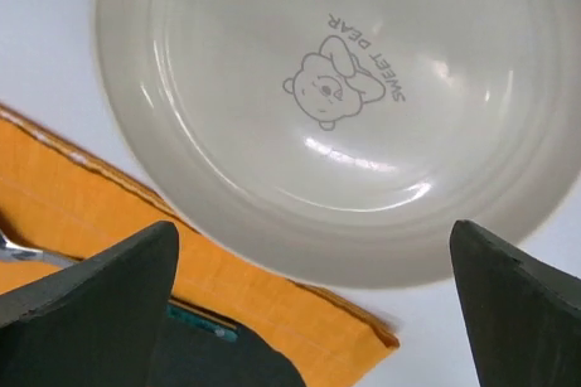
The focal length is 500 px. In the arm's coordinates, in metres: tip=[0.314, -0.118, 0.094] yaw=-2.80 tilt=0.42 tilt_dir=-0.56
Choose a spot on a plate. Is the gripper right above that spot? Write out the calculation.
Plate: pixel (354, 46)
Where the gripper would land: (364, 114)
Error right in the picture ≈ -0.005 m
Error up in the picture ≈ 0.030 m
Picture right, in the arm's axes = (cos(yaw), sin(yaw)) = (cos(-2.80), sin(-2.80)) = (-0.942, -0.335)
Picture up, in the arm's axes = (-sin(yaw), cos(yaw)) = (0.335, -0.942)
Move = error right * picture right + error up * picture up = -0.005 * (-0.942, -0.335) + 0.030 * (0.335, -0.942) = (0.015, -0.027) m
Goal = tip + move = (0.314, -0.118) + (0.015, -0.027) = (0.329, -0.145) m
Distance to move = sqrt(0.015^2 + (-0.027)^2) = 0.031 m
Lined up (within 0.02 m)? 0.031 >= 0.02, so no
